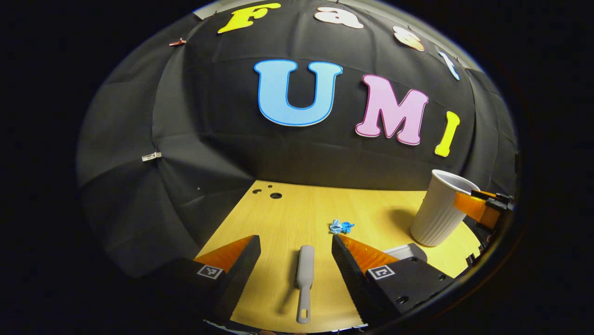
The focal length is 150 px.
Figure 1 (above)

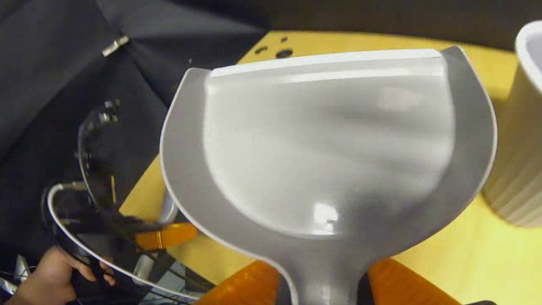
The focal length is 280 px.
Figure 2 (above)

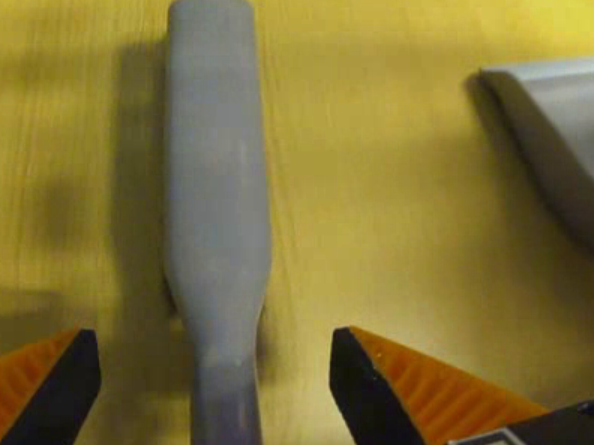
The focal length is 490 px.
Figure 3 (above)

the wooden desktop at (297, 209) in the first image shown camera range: 59 cm
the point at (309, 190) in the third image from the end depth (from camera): 74 cm
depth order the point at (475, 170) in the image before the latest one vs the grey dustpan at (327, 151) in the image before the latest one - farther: the grey dustpan at (327, 151) in the image before the latest one
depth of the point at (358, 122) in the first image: 56 cm
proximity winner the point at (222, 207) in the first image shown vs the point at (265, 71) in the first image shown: the point at (265, 71) in the first image shown
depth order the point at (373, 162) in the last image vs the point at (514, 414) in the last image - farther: the point at (373, 162) in the last image
